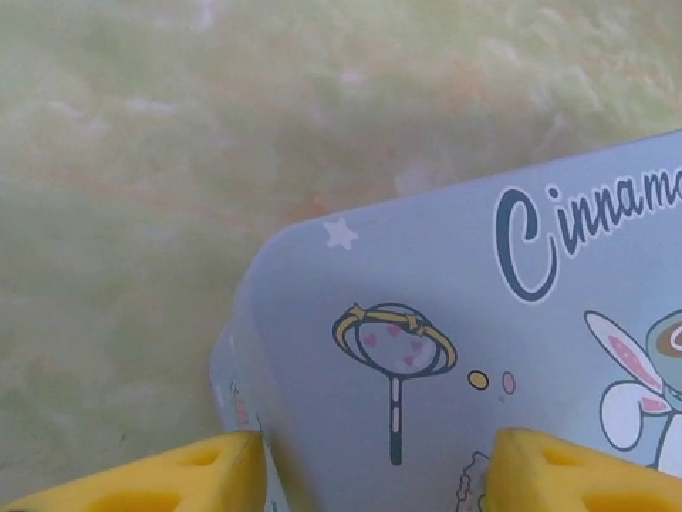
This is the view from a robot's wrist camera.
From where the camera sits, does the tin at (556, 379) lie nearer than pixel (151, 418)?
Yes
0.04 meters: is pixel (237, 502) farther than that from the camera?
Yes
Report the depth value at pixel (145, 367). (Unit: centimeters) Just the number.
14.9
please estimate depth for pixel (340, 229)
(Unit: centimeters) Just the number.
9.9
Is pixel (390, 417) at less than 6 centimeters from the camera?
No
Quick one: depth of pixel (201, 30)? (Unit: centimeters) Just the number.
19.1
